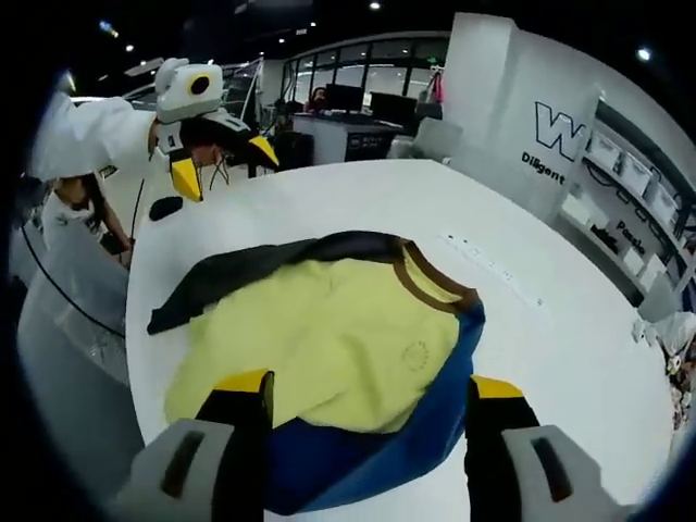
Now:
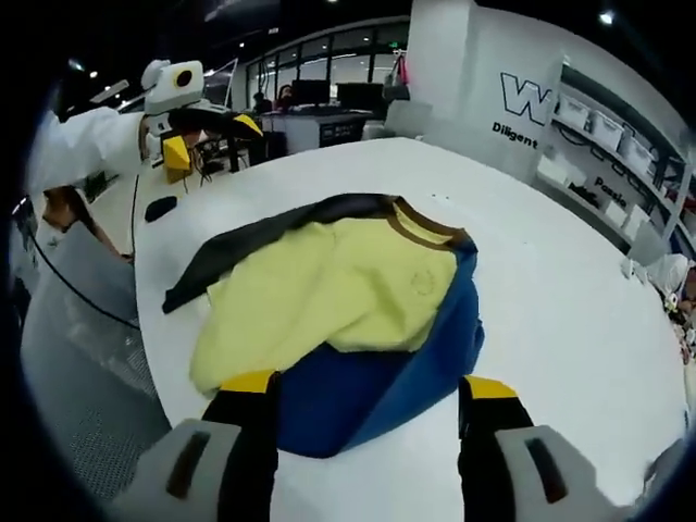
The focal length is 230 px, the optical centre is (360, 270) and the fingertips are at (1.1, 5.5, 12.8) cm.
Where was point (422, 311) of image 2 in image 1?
[407, 392]
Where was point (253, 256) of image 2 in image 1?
[241, 292]
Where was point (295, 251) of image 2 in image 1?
[285, 293]
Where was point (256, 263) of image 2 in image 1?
[242, 301]
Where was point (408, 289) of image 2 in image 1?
[397, 363]
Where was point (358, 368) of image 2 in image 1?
[329, 441]
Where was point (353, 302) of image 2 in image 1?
[337, 368]
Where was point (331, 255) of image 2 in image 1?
[323, 303]
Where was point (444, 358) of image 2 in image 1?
[419, 444]
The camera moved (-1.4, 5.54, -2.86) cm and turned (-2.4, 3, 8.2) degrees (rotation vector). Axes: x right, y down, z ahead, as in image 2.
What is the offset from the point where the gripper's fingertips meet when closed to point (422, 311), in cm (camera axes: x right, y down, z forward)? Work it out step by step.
Match in image 1: (407, 392)
Lens distortion: too large to triangulate
Depth by eye ≈ 22.0 cm
Right of the camera ≈ 6.1 cm
Down from the camera ≈ 4.0 cm
From the fingertips = (right, down, depth) - fingertips = (6.1, 4.0, 22.0) - (1.1, 5.5, 12.8) = (5.0, -1.5, 9.2) cm
Between the fingers? no
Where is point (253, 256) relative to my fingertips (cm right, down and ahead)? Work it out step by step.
Match in image 1: (241, 292)
Lens distortion: too large to triangulate
Depth by eye ≈ 27.6 cm
Right of the camera ≈ -13.9 cm
Down from the camera ≈ -1.9 cm
From the fingertips = (right, down, depth) - fingertips = (-13.9, -1.9, 27.6) - (1.1, 5.5, 12.8) = (-15.0, -7.4, 14.8) cm
Between the fingers? no
